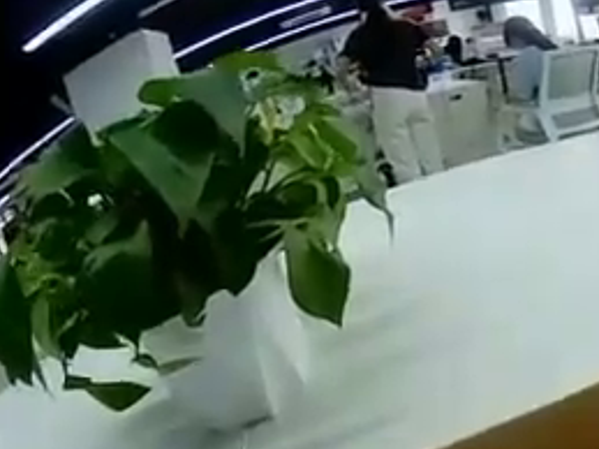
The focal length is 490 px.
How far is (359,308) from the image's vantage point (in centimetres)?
52.0

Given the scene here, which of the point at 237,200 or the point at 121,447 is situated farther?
the point at 121,447

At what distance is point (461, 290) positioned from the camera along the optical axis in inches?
18.53

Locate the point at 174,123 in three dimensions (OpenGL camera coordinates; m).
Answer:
(-0.081, 0.066, -0.299)

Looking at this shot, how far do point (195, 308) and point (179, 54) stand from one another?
637.8cm

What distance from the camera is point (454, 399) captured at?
0.325 meters

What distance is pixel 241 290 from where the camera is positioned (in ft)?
1.190

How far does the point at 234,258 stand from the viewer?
1.125 feet

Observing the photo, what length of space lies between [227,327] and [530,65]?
251.2 cm

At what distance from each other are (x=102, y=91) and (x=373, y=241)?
5262mm

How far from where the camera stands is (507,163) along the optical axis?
0.845m

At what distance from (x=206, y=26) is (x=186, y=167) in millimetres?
6361

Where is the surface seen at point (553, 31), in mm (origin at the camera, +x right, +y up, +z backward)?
(1647, 1538, -3058)

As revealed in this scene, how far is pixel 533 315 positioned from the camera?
38.1 centimetres

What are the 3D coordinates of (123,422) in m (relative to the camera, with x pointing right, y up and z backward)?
(-0.226, -0.211, -0.533)

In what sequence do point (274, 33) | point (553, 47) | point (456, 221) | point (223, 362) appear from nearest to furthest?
point (223, 362) < point (456, 221) < point (553, 47) < point (274, 33)

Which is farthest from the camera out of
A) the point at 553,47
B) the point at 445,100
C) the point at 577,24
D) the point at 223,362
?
the point at 577,24

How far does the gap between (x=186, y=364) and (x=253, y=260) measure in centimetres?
9.4

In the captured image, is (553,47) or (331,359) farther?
(553,47)

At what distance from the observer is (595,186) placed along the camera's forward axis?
23.96 inches

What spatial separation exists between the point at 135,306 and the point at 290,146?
174mm

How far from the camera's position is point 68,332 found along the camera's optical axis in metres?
0.348

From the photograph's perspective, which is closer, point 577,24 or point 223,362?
point 223,362
